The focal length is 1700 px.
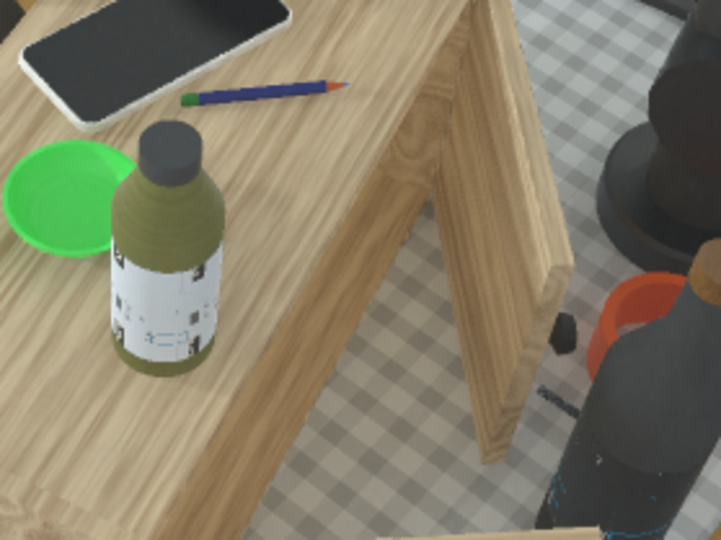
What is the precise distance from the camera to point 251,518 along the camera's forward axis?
43.35 inches

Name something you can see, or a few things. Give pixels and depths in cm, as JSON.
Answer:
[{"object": "pen", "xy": [259, 94], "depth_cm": 100.6}, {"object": "bowl", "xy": [65, 197], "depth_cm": 94.8}, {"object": "phone", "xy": [153, 40], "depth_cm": 102.0}, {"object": "bottle", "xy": [652, 419], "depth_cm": 95.0}]

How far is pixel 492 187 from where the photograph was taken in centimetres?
109.1

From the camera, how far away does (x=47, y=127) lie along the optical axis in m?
0.982

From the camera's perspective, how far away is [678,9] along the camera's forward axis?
1.407m

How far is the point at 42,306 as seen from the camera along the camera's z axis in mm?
908

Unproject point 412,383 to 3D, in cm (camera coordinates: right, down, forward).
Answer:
(3.4, 7.8, 117.8)

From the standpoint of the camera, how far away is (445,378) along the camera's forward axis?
1.184 metres

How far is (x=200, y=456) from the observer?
867 mm

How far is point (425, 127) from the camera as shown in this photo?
121.3cm
